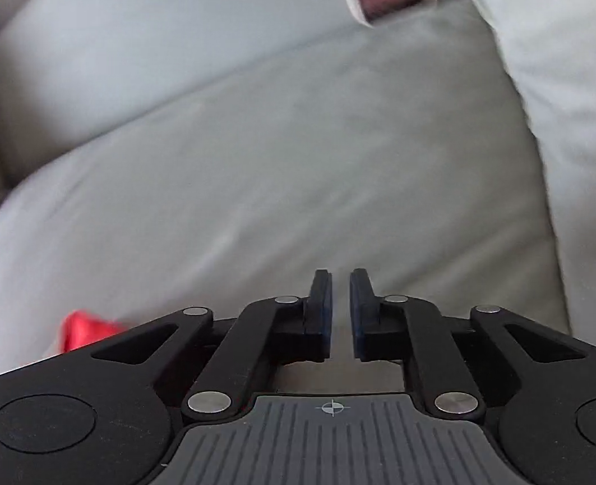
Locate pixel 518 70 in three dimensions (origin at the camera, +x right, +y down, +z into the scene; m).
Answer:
(0.147, -0.113, 0.235)

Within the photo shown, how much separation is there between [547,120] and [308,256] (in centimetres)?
15.3

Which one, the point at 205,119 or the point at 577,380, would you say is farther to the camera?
the point at 205,119

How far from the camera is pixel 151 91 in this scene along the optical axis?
51.8 centimetres

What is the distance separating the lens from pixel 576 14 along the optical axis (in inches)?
7.01

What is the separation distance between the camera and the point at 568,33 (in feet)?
0.60

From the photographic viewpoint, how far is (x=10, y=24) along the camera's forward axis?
21.38 inches

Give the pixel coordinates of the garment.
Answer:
(85, 328)

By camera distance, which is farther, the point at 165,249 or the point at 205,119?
the point at 205,119

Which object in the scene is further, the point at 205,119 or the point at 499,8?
the point at 205,119

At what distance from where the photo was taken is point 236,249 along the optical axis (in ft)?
0.81

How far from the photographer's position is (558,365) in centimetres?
6.4

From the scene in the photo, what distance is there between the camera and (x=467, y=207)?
0.19 metres

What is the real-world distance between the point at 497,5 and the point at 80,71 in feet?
1.87

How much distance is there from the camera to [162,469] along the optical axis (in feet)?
0.16

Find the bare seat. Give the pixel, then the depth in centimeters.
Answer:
[272, 168], 27.9 centimeters

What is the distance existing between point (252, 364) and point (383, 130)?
20.8cm

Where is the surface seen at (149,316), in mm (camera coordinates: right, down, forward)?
(-92, 48, 248)

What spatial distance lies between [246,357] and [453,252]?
132 mm
